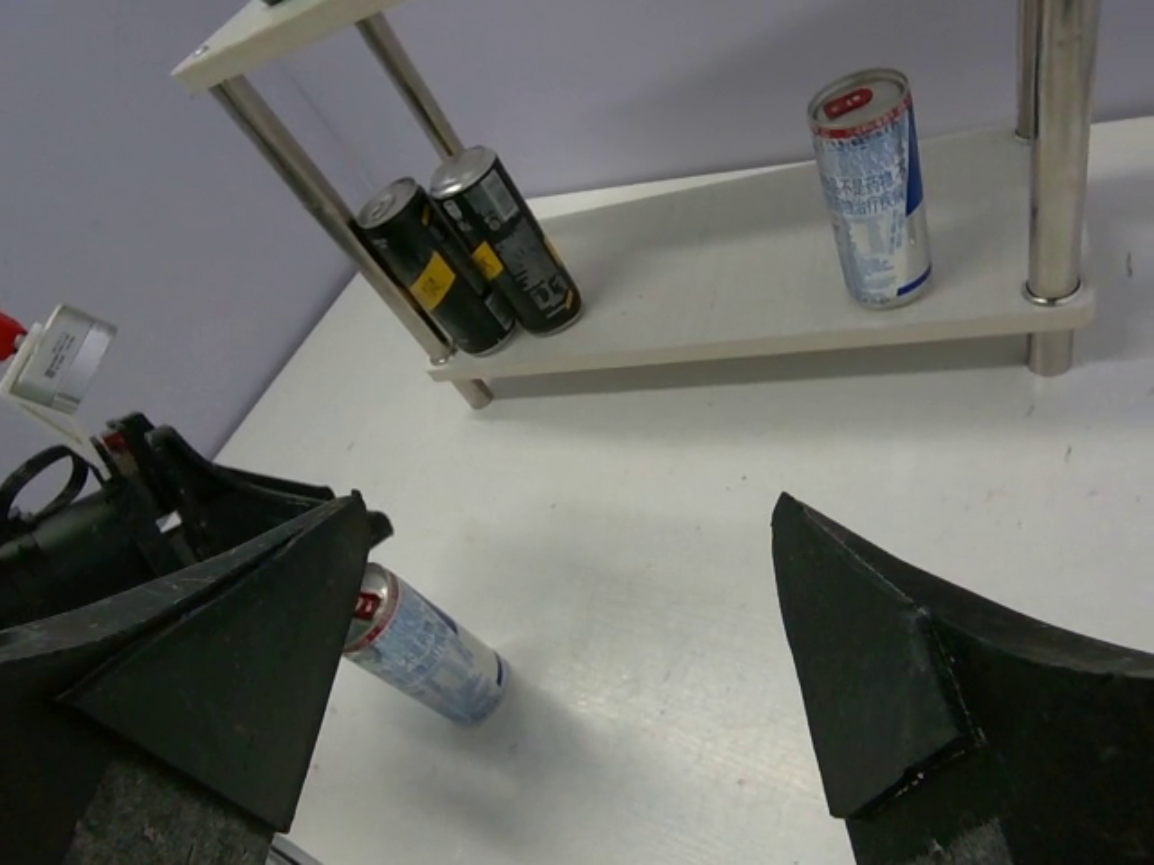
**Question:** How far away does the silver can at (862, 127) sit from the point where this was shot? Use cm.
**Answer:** Estimated at 36.1 cm.

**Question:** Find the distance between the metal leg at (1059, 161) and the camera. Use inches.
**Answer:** 13.4 in from the camera.

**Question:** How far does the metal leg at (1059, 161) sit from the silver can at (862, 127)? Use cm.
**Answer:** That's roughly 9.4 cm.

